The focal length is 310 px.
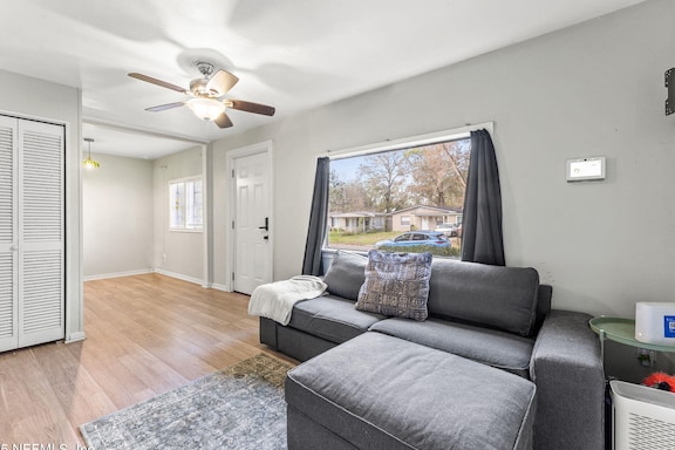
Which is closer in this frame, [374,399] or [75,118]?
[374,399]

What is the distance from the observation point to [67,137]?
9.91 ft

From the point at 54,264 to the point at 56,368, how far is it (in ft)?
3.39

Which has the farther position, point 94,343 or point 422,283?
point 94,343

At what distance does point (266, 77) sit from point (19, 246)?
266 centimetres

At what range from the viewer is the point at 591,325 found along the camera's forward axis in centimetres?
178

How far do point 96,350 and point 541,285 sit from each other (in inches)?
145

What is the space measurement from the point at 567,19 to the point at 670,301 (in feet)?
6.10

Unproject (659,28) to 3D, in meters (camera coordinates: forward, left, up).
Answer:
(1.82, -1.90, 1.16)

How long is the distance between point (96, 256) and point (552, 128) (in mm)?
7219

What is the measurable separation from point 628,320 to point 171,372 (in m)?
3.08

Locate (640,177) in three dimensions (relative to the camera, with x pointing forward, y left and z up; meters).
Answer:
(1.88, -1.84, 0.29)

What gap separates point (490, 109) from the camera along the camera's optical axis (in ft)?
8.01

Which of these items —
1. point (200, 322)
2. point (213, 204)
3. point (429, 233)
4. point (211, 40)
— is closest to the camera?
point (211, 40)

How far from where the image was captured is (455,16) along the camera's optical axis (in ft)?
6.55

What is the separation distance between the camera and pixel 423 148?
2910mm

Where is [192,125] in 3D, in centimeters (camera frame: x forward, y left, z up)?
(433, 199, 137)

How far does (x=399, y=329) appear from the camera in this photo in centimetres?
207

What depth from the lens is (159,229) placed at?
21.6 feet

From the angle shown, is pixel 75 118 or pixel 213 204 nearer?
pixel 75 118

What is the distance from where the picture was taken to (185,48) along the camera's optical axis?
2355mm

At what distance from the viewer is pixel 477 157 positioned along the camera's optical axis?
96.7 inches

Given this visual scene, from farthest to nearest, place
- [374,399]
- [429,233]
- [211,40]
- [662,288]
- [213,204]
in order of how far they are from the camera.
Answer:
[213,204], [429,233], [211,40], [662,288], [374,399]
